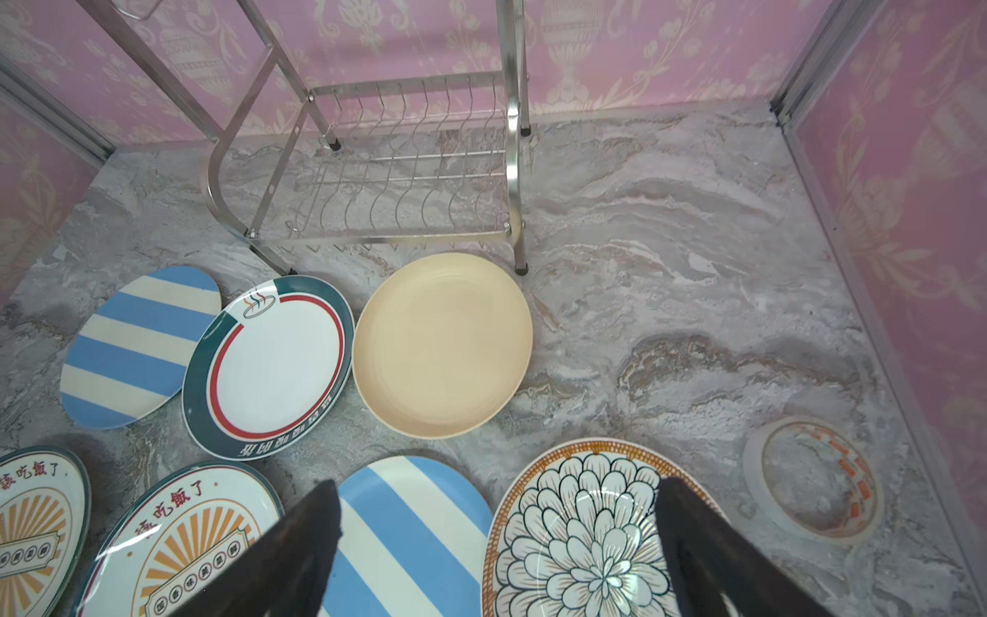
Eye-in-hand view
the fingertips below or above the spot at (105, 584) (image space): above
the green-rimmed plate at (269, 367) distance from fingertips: 0.423 m
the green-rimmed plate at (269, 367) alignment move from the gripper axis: left 0.269 m, down 0.167 m
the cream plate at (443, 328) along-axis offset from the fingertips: 0.292 m
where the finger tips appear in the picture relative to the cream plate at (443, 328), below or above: below
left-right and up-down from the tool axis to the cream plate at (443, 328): left 0.058 m, down 0.125 m
